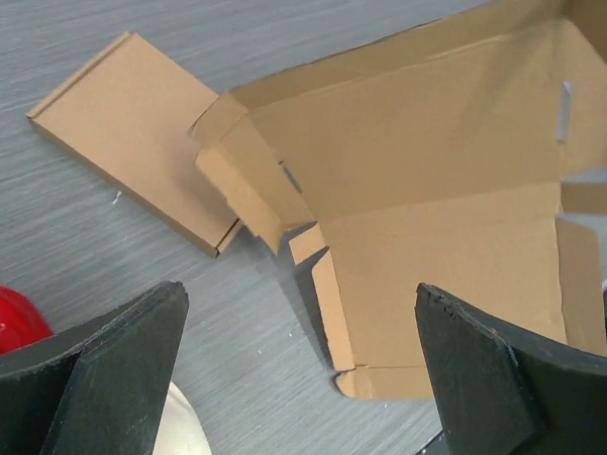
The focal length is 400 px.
Prompt: Is a small rightward camera yaw a good way to centre the paper box seen at (427, 141)?
A) yes B) no
Response: A

Prompt: If the wrist turned the camera toward the paper box seen at (427, 141), would it be turning right or left?
A) right B) left
Response: A

